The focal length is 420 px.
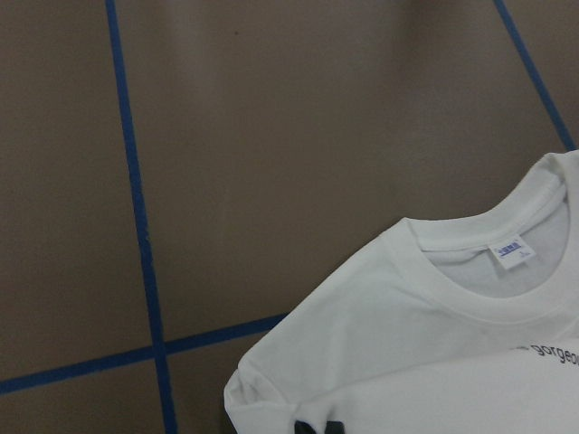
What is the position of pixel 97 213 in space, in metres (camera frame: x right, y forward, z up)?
(-0.169, 0.369, 0.005)

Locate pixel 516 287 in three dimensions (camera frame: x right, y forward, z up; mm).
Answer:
(185, 343, -55)

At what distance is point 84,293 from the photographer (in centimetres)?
34.9

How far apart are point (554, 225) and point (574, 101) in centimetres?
13.2

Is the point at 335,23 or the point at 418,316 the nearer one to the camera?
the point at 418,316

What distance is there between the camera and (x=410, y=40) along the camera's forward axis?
1.380 feet

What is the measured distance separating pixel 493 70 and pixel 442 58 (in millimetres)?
50

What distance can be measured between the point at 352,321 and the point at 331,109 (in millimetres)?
195

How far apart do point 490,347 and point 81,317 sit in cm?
32.9

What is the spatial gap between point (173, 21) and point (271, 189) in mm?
209

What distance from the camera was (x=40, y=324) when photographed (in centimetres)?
34.1

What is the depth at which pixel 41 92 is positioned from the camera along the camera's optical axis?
40.5 cm

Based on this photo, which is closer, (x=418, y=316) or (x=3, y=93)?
(x=418, y=316)

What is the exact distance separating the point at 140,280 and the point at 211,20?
0.883 ft

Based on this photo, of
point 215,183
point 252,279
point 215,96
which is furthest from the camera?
point 215,96

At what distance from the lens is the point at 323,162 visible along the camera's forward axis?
0.381m

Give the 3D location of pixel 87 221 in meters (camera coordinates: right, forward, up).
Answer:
(-0.177, 0.367, -0.001)

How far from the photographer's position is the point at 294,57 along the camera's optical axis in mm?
415

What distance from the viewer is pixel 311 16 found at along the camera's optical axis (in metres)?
0.429

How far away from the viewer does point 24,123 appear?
0.395m

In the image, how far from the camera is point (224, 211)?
0.368 m

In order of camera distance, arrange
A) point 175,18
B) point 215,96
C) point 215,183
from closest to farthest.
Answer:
1. point 215,183
2. point 215,96
3. point 175,18
